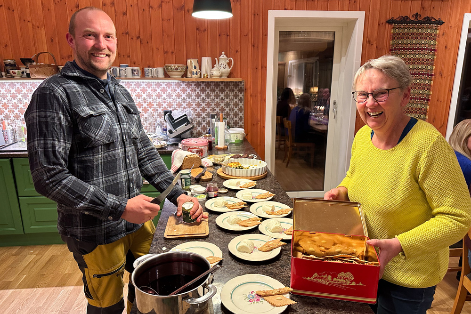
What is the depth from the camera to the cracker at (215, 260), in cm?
118.7
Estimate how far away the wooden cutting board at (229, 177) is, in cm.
223.8
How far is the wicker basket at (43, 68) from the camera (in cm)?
319.9
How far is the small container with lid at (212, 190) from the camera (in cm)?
184.5
